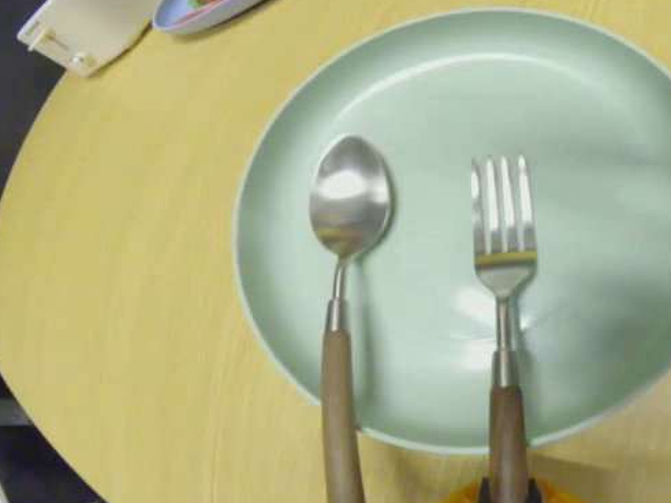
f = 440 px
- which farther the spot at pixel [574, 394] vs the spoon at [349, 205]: the spoon at [349, 205]
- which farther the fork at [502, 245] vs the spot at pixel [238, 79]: the spot at pixel [238, 79]
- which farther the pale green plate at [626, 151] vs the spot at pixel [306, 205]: the spot at pixel [306, 205]
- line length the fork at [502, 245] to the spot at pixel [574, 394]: 71 mm
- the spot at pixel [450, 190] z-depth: 181 mm
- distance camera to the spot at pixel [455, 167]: 182 mm
